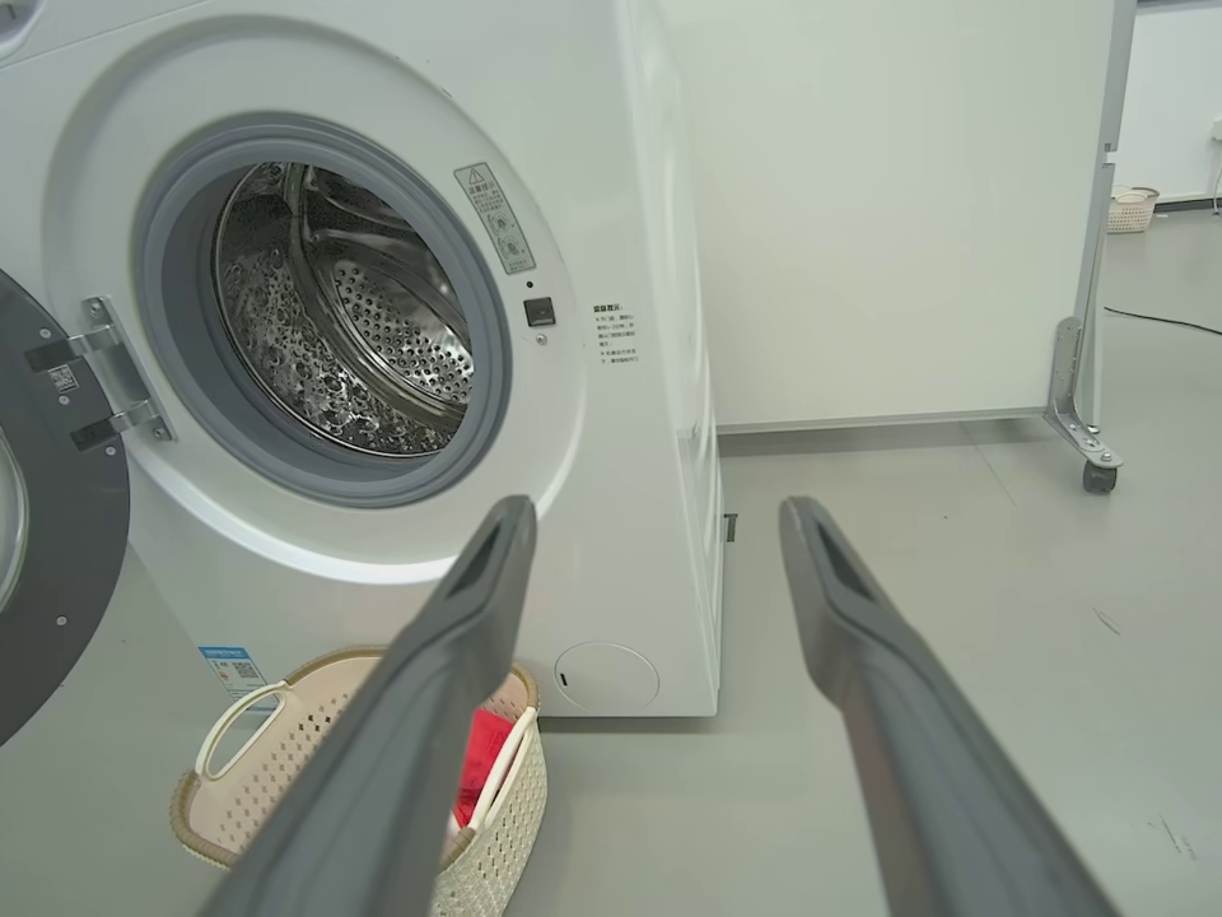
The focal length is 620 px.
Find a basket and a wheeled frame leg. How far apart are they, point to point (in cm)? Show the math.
Basket: at (223, 800), depth: about 57.4 cm
Wheeled frame leg: at (1100, 473), depth: about 95.7 cm
Offset in the image plane: about 116.8 cm
Depth offset = 95.7 - 57.4 = 38.3 cm
Straight-line distance = sqrt(offset in the image plane^2 + depth offset^2) = sqrt(116.8^2 + 38.3^2) = 122.9 cm
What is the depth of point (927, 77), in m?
0.827
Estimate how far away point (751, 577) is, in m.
0.946
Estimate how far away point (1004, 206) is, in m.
0.892
